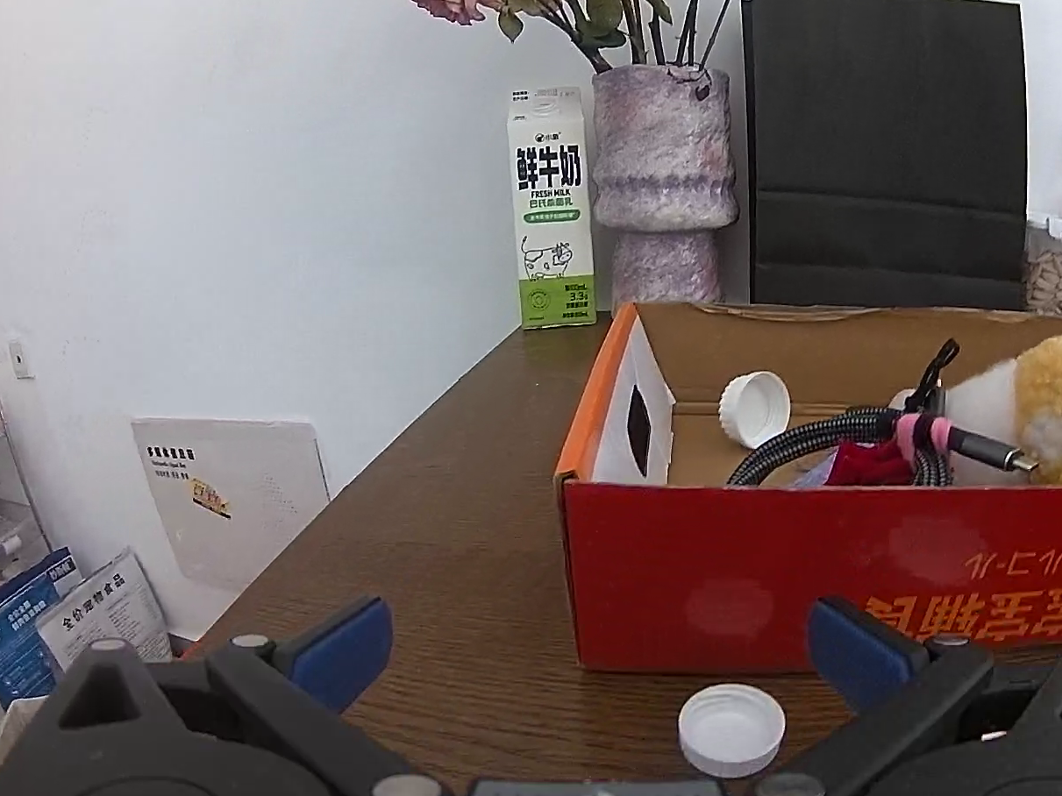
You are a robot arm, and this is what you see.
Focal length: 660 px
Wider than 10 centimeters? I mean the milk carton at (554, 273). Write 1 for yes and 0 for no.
0
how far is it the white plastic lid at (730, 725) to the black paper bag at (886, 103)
roughly 52.8 centimeters
